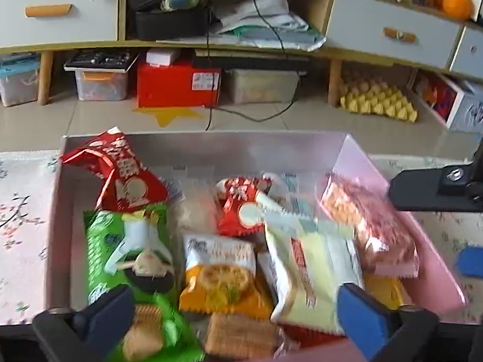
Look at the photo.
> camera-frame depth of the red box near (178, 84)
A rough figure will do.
Approximately 99 centimetres.
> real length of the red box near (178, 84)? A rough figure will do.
It measures roughly 22 centimetres.
